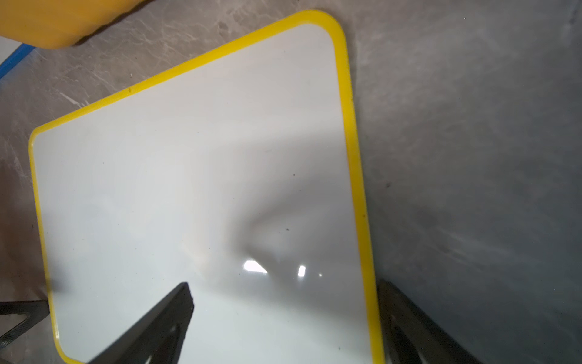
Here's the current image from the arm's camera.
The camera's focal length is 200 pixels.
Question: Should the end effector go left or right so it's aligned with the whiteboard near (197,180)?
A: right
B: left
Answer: B

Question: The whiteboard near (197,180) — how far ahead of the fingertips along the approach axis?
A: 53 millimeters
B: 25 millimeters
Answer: A

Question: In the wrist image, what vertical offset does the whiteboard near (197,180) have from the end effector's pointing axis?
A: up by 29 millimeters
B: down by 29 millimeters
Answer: A

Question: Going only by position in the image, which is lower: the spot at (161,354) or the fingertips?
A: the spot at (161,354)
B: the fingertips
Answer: A

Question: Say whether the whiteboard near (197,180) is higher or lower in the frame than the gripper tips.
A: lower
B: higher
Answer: B

